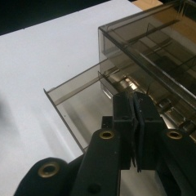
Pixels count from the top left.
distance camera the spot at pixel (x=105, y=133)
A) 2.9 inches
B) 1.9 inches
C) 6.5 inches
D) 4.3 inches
A
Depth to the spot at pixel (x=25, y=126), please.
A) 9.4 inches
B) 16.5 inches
A
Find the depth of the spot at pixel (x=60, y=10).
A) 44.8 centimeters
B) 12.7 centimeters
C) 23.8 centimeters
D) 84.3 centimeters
A
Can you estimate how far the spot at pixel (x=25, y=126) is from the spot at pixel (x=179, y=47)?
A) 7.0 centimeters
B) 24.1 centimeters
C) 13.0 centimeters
B
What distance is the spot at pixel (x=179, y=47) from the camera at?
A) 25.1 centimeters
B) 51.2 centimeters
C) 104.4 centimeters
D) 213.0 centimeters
A
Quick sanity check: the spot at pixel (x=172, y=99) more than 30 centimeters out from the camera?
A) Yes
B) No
B
